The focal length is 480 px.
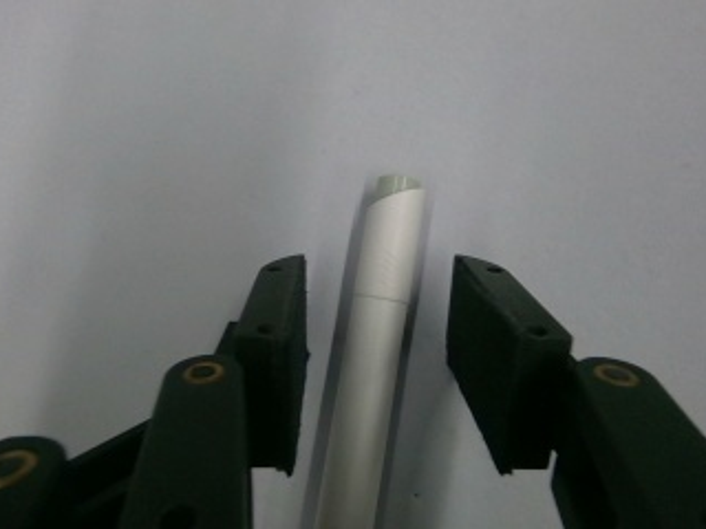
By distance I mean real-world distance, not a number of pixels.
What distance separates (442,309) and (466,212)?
0.02 m

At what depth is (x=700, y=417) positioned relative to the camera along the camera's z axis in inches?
4.40

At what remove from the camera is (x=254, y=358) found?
2.67 inches

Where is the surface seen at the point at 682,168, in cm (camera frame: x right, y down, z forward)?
(8.0, -2.3, 11.8)

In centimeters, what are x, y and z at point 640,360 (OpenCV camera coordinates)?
(6.7, 2.2, 11.3)

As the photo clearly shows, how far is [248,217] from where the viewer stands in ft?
0.38

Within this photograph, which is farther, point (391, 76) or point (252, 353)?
point (391, 76)

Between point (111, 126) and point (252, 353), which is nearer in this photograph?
point (252, 353)

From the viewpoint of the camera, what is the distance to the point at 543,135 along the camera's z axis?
11.8 cm

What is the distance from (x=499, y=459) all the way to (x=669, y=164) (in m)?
0.09

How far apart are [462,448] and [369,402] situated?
0.087 ft

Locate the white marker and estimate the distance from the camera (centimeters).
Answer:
(378, 320), 10.4 centimeters

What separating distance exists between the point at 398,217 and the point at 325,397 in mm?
45

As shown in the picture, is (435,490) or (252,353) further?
(435,490)

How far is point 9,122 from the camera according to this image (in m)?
0.12

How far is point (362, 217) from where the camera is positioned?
116 millimetres

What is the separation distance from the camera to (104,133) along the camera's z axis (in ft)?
0.38

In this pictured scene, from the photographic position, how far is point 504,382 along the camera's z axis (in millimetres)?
73
